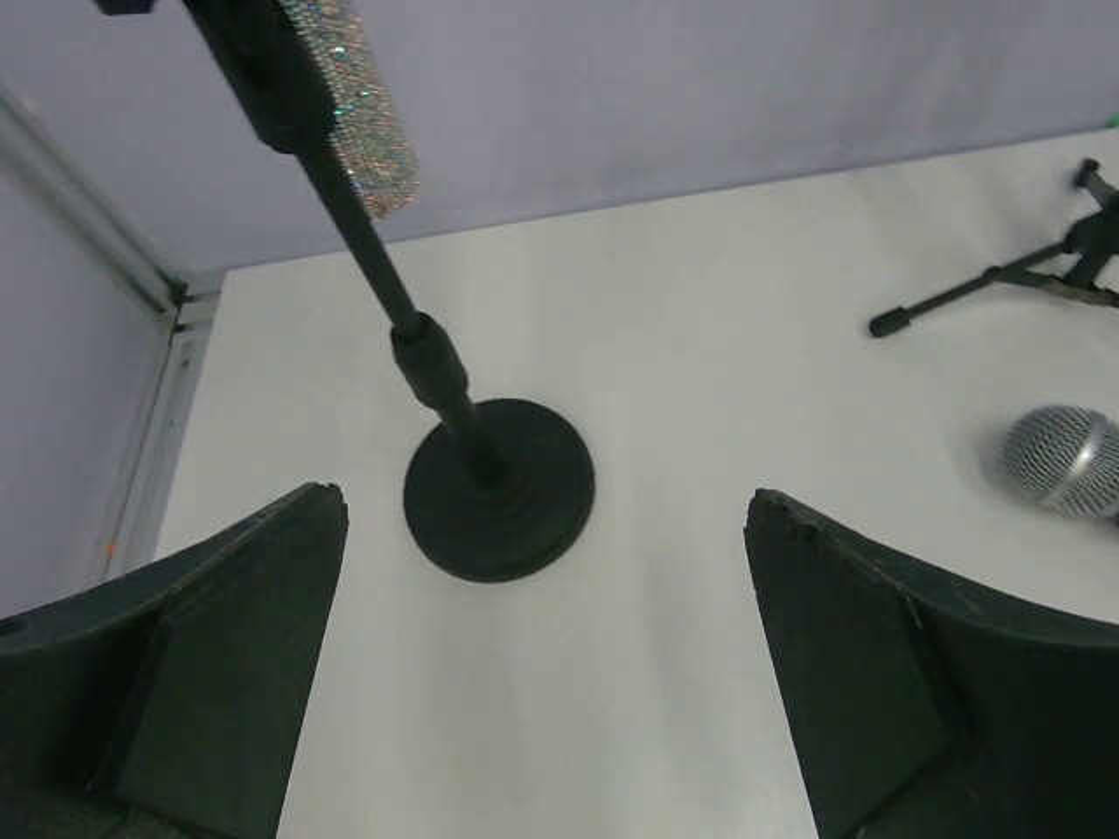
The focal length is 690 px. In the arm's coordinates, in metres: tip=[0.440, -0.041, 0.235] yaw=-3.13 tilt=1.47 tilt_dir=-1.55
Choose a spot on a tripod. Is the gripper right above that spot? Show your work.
Tripod: at (1093, 236)
Going straight down, the gripper lands at: (622, 710)
Gap right in the picture ≈ 0.259 m
Gap up in the picture ≈ 0.201 m
Picture right, in the arm's axes = (cos(yaw), sin(yaw)) = (cos(-3.13), sin(-3.13)) = (-1.000, -0.012)
Picture up, in the arm's axes = (-sin(yaw), cos(yaw)) = (0.012, -1.000)
Move = gap right * picture right + gap up * picture up = 0.259 * (-1.000, -0.012) + 0.201 * (0.012, -1.000) = (-0.257, -0.204) m
Goal = tip + move = (0.440, -0.041) + (-0.257, -0.204) = (0.183, -0.245) m
Length of the move = sqrt((-0.257)^2 + (-0.204)^2) = 0.328 m
Lined up (within 0.02 m)? 0.328 >= 0.02, so no
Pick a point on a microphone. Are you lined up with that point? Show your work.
Microphone: at (1062, 446)
Going straight down, the gripper lands at: (622, 710)
Gap right in the picture ≈ 0.211 m
Gap up in the picture ≈ 0.094 m
Picture right, in the arm's axes = (cos(yaw), sin(yaw)) = (cos(-3.13), sin(-3.13)) = (-1.000, -0.012)
Picture up, in the arm's axes = (-sin(yaw), cos(yaw)) = (0.012, -1.000)
Move = gap right * picture right + gap up * picture up = 0.211 * (-1.000, -0.012) + 0.094 * (0.012, -1.000) = (-0.210, -0.097) m
Goal = tip + move = (0.440, -0.041) + (-0.210, -0.097) = (0.230, -0.138) m
Length of the move = sqrt((-0.210)^2 + (-0.097)^2) = 0.231 m
Lined up (within 0.02 m)? 0.231 >= 0.02, so no
